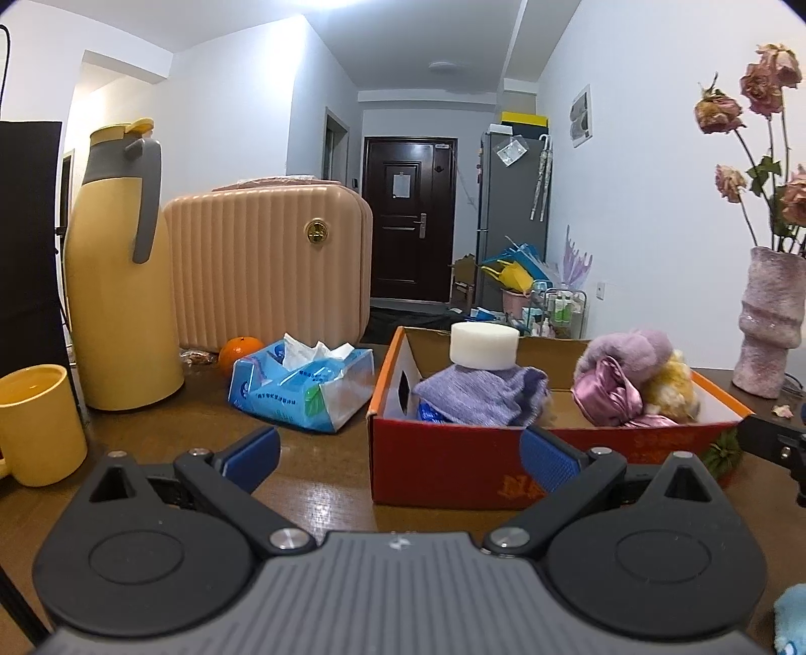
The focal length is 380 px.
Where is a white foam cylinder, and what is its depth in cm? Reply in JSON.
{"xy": [485, 344], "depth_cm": 30.8}
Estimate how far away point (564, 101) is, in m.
2.110
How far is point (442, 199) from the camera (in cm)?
448.9
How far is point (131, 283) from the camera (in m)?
0.305
